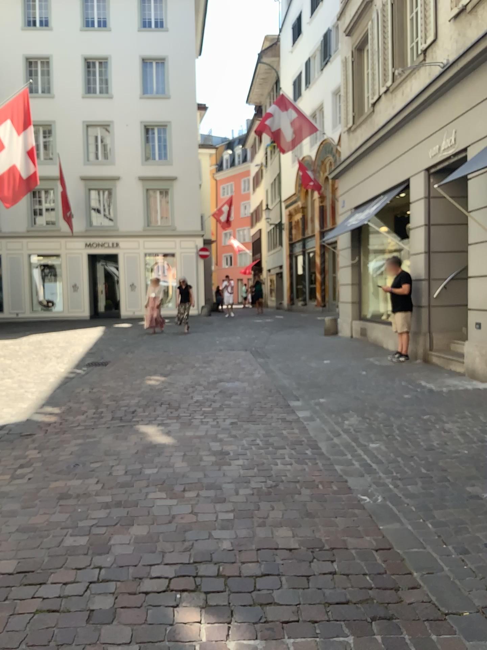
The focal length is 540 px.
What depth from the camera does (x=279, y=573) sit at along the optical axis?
240 centimetres

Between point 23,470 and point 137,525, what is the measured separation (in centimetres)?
138

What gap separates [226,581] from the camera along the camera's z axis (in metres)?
2.34

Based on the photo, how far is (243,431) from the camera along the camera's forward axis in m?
4.64

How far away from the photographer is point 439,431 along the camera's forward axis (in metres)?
4.47

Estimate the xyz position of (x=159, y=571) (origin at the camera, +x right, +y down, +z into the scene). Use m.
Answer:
(-0.38, 1.11, 2.41)

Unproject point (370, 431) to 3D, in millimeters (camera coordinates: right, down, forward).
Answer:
(1065, 918, 4574)

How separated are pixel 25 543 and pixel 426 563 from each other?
1.95 m

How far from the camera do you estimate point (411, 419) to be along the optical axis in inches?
191

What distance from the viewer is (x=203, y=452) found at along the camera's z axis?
13.4 ft

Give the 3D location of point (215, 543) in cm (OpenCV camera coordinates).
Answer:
(-14, 109, 267)

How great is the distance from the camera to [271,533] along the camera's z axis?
2.78 metres

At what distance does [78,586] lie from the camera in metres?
2.30

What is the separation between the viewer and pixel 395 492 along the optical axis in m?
3.35

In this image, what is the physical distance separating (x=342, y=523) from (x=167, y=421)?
2.38 metres
